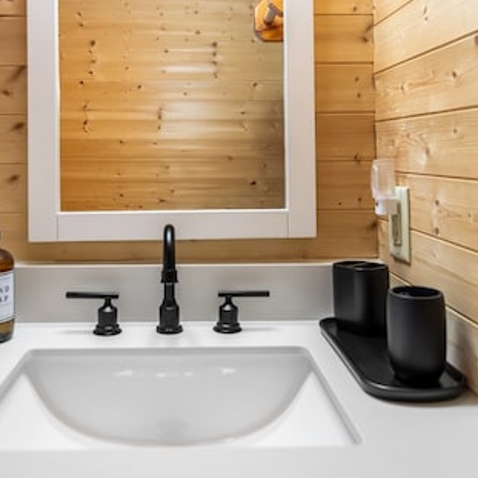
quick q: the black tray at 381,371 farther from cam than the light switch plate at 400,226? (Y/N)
N

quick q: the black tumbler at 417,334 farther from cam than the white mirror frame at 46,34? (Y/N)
N

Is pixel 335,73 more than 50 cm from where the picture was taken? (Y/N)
Y

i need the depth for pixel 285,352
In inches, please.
Around 40.8 in.

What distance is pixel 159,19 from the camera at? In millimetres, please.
Roughly 1173 mm.

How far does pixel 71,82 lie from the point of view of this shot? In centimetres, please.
Approximately 117.5 cm.

